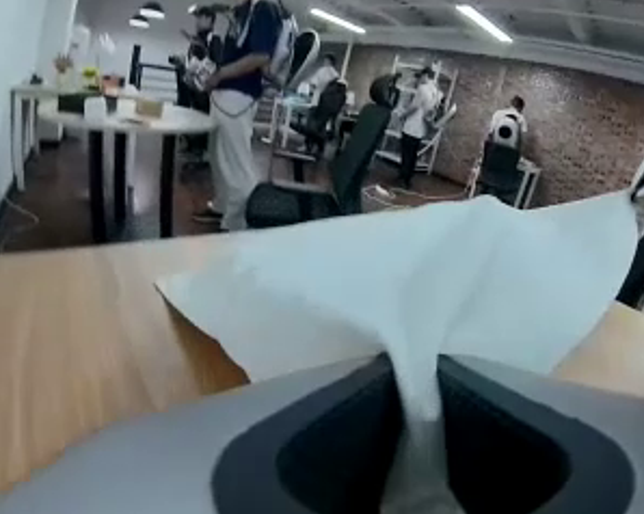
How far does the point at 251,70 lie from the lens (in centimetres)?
162.4

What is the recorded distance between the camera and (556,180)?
12.348 feet

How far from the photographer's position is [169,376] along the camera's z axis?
0.326 meters

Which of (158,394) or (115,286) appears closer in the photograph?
(158,394)

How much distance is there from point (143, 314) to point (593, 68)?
5.286 meters

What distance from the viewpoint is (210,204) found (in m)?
2.532

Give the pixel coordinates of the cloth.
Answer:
[433, 279]

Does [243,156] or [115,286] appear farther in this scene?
[243,156]

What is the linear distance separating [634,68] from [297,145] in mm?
5031

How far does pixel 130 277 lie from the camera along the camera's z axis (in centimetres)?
44.3

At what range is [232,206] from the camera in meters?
2.031

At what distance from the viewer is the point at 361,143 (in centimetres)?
143.2

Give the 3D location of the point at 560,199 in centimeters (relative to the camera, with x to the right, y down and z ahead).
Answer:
(334.0, -73.4, 375.7)

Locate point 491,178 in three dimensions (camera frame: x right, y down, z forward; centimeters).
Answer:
(207.6, -95.2, 357.6)

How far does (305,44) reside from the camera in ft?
5.728

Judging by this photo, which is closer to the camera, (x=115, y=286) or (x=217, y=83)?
(x=115, y=286)

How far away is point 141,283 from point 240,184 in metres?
1.619

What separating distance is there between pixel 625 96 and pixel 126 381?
17.556 ft
